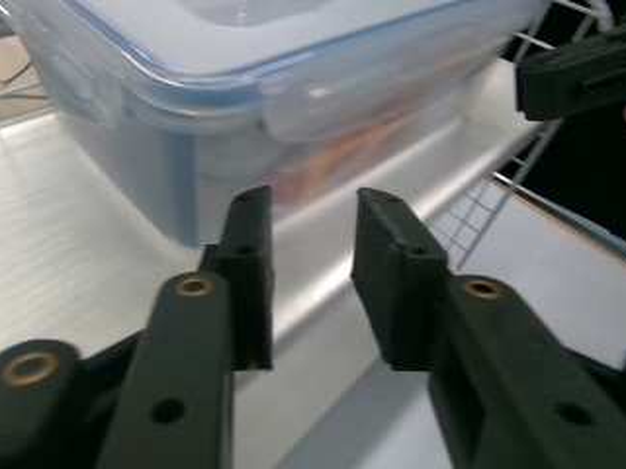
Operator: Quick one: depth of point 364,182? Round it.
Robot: 18 cm
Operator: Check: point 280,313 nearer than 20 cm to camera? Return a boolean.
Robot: True
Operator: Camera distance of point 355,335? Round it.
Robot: 35 cm
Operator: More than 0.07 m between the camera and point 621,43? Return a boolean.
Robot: True
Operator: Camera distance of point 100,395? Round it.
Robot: 6 cm
